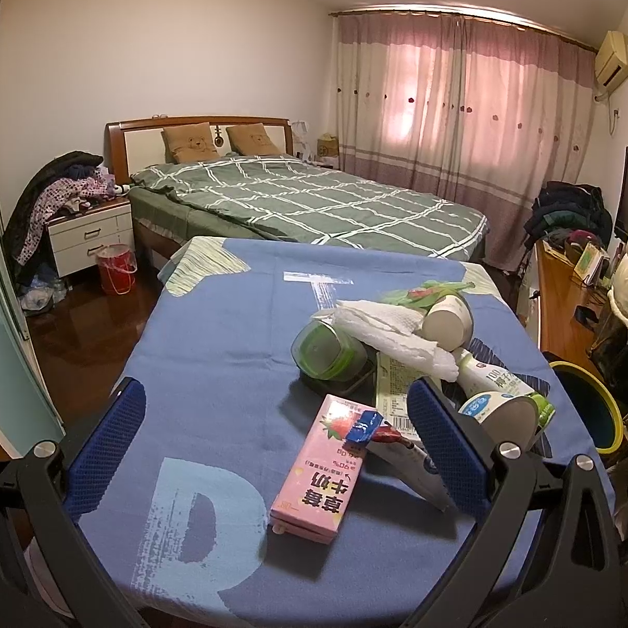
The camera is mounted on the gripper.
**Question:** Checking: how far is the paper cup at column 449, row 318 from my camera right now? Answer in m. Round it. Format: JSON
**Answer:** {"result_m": 0.33}

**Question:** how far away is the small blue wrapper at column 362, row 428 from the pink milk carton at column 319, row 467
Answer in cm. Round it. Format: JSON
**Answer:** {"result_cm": 5}

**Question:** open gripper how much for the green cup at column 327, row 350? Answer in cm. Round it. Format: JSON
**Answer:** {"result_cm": 5}

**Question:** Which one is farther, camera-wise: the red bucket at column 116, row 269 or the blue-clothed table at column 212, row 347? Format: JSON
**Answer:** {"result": "red bucket"}

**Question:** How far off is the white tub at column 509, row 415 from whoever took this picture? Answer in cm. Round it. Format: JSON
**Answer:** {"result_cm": 20}

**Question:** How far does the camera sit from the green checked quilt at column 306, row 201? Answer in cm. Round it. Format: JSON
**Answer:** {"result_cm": 172}

